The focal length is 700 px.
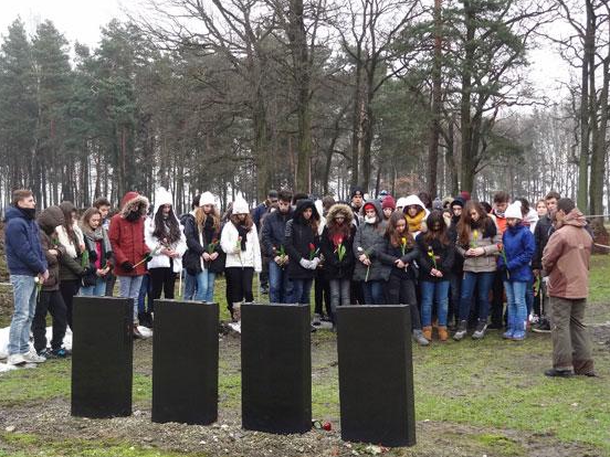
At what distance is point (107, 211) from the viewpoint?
1115 centimetres

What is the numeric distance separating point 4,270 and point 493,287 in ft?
43.0

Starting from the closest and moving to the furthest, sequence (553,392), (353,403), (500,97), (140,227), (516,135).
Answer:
1. (353,403)
2. (553,392)
3. (140,227)
4. (500,97)
5. (516,135)

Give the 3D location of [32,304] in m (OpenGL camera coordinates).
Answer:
(-3.35, -0.93, -8.67)

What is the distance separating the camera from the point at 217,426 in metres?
5.75

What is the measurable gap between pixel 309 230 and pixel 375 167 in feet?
129

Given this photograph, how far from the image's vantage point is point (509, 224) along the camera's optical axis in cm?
974

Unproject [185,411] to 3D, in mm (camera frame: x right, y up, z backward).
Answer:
(-989, -1509, -5818)

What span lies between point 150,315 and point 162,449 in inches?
230

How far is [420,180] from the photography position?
60.9 meters

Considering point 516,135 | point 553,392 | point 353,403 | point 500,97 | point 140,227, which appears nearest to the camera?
point 353,403

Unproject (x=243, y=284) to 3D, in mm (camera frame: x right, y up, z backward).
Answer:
(-953, -868, -10958)

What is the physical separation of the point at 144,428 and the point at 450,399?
2906 mm

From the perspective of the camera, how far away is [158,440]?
5389mm

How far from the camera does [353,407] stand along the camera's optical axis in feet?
17.6

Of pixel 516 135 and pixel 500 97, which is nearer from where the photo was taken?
pixel 500 97

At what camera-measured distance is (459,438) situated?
5.51 m

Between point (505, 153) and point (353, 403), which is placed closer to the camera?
point (353, 403)

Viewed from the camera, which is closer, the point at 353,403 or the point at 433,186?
the point at 353,403

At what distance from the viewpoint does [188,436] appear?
17.9 ft

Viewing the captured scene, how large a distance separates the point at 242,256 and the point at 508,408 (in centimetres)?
536

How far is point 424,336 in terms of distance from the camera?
986 cm

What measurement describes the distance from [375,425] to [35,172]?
6248 centimetres
